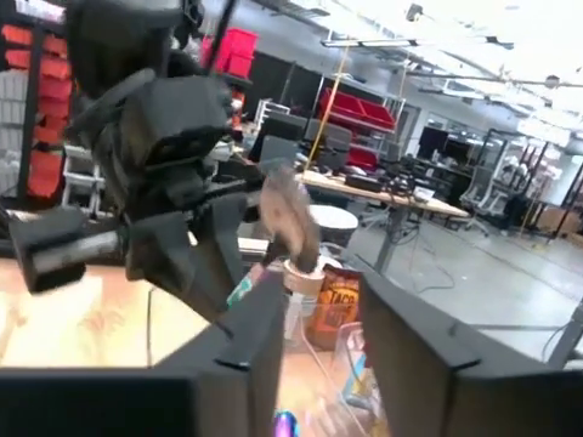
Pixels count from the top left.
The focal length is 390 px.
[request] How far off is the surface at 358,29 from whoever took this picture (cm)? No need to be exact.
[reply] ~518 centimetres
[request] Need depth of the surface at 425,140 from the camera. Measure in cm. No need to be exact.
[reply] ~558 centimetres
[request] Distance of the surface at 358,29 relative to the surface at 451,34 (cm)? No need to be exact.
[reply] ~117 centimetres
